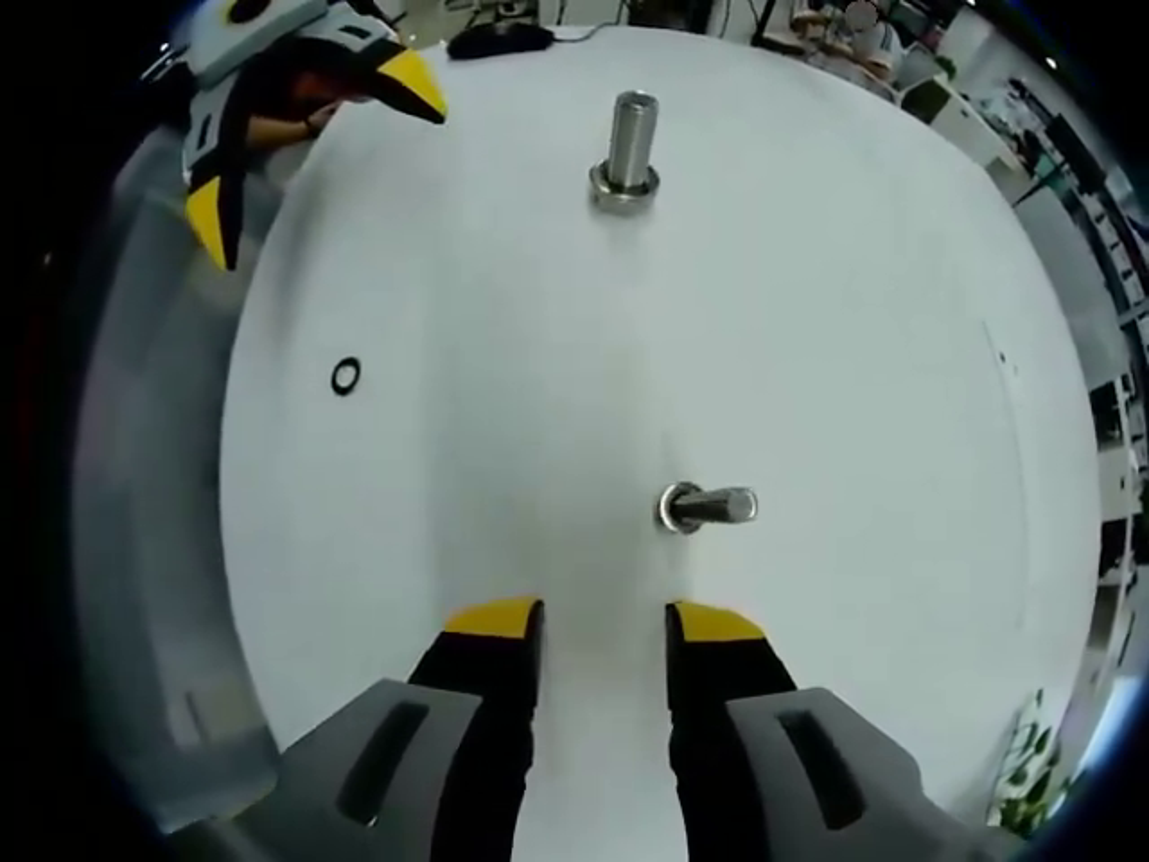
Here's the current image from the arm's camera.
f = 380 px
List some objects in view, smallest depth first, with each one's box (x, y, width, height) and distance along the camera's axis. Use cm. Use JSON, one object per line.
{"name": "silver metal bolt", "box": [655, 481, 103, 54], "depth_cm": 12.9}
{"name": "silver metal bolt", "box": [591, 92, 70, 122], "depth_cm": 15.4}

